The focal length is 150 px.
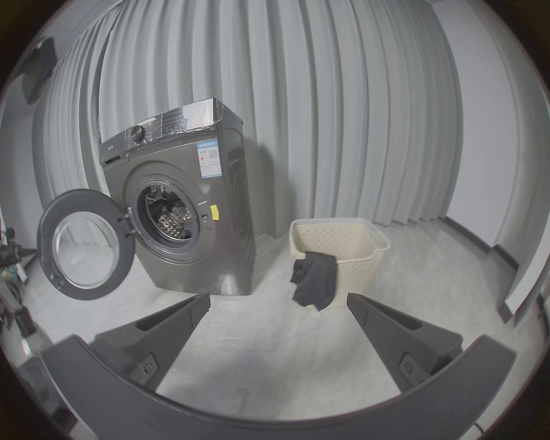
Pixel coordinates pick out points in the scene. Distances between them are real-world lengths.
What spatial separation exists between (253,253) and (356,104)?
1199 millimetres

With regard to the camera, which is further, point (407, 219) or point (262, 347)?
point (407, 219)

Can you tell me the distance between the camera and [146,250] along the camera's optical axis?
0.573 m

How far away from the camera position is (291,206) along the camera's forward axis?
1152mm

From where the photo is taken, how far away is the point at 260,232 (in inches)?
46.95

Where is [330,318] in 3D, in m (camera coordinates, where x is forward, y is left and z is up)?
(0.574, -0.247, -0.445)

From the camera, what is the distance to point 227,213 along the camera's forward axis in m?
0.492

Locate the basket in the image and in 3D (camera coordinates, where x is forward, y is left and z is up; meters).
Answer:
[361, 240], at (0.681, -0.429, -0.105)

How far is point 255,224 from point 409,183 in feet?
4.559

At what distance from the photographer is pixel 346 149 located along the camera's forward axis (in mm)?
931

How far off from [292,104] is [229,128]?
617mm

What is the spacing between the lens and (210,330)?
0.532m

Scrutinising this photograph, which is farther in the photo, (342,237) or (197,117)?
(342,237)

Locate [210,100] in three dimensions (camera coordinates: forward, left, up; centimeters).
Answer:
(33.2, 18.6, 34.1)

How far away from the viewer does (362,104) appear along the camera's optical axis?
0.747 m

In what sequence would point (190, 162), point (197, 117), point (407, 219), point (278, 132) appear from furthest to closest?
point (407, 219), point (278, 132), point (190, 162), point (197, 117)

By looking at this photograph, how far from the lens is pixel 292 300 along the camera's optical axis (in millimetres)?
678

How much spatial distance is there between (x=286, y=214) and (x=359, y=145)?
2.430ft
